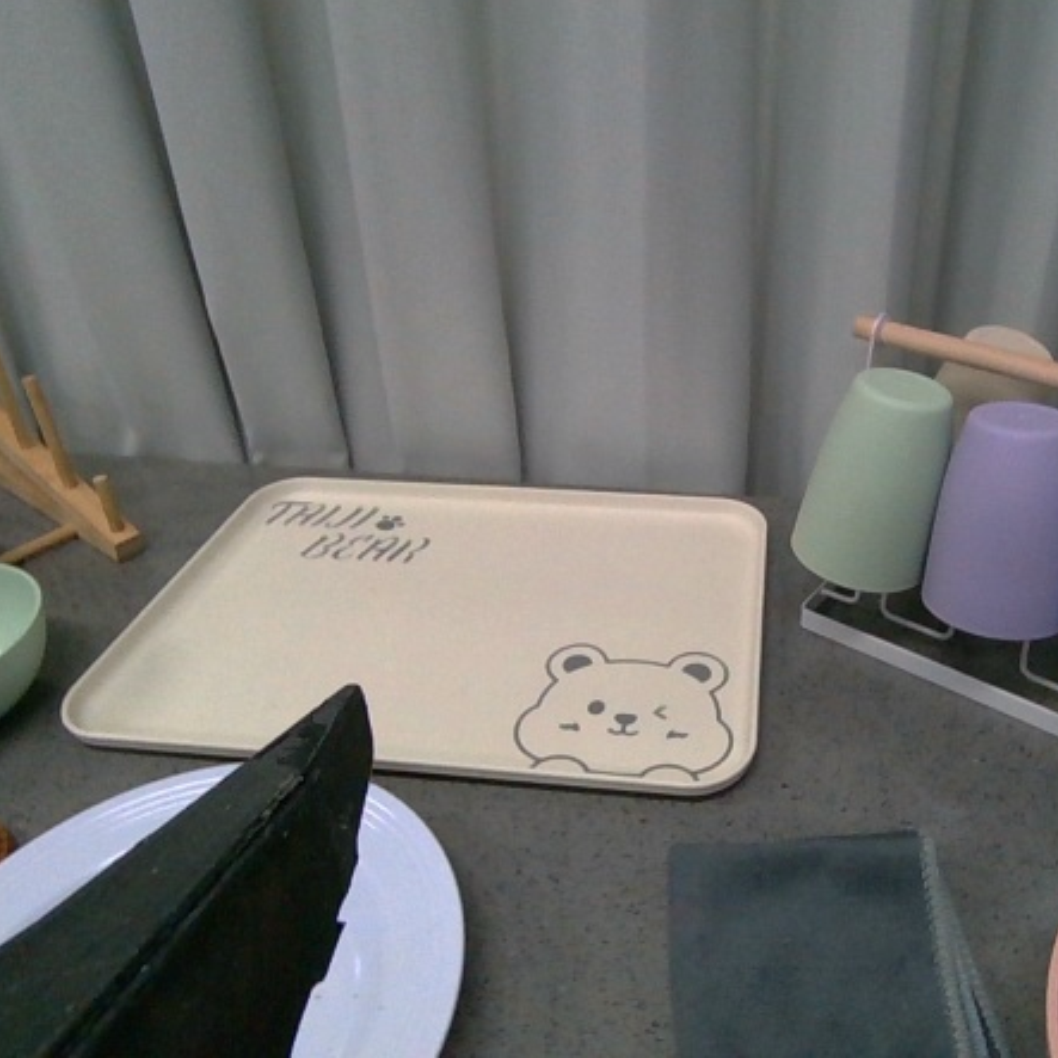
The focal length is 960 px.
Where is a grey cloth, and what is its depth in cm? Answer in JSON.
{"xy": [820, 951], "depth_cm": 38.1}
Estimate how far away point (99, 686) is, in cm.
53.5
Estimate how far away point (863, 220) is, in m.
0.62
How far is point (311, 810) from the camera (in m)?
0.09
